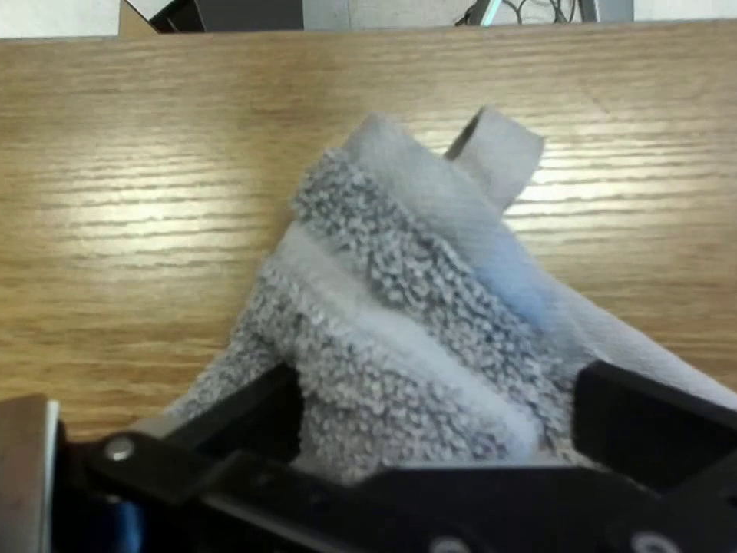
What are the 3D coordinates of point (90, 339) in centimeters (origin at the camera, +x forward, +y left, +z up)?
(14.1, 7.2, -1.6)

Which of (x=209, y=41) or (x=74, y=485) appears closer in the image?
(x=74, y=485)

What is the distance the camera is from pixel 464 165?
0.480 ft

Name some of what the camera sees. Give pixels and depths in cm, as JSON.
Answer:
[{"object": "towel", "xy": [439, 339], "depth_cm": 12.9}]

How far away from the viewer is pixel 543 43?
6.48 inches

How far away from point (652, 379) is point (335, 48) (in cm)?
11.9

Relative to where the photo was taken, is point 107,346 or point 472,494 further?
point 107,346

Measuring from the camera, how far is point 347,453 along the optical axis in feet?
0.29

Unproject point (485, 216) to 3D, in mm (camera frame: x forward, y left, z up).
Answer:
(136, -27, 14)

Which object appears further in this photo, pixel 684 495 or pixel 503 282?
pixel 503 282

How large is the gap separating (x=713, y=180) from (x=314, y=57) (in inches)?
4.48

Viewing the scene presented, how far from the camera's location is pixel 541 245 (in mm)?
154

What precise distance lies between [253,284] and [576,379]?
0.262ft

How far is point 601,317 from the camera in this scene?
0.14 meters

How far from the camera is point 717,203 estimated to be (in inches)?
6.23

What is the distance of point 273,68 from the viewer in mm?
158

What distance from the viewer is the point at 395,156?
13.8 centimetres

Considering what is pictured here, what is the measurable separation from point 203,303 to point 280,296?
0.03 m
